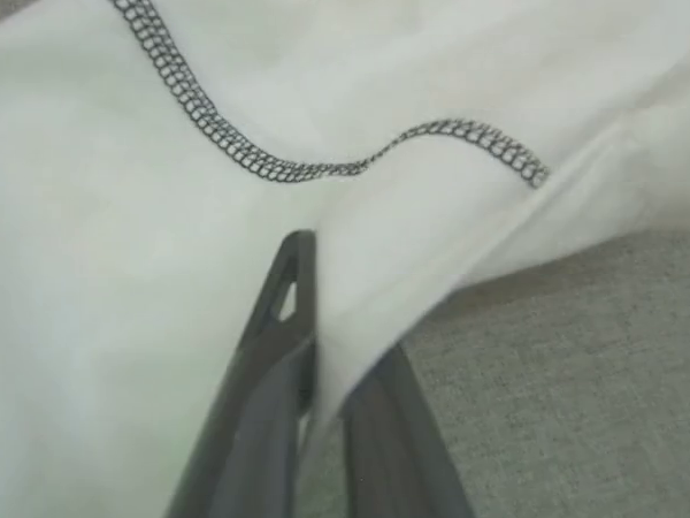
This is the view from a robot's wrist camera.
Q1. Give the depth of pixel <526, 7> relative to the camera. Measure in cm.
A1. Estimated at 18.9 cm.

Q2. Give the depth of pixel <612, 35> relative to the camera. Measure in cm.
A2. Estimated at 19.0 cm.

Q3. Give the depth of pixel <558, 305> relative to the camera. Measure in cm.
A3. Estimated at 14.8 cm.

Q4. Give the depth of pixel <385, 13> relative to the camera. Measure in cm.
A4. Estimated at 17.4 cm.

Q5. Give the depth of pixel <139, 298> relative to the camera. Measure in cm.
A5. Estimated at 13.0 cm.

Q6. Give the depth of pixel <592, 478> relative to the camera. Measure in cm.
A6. Estimated at 13.2 cm.

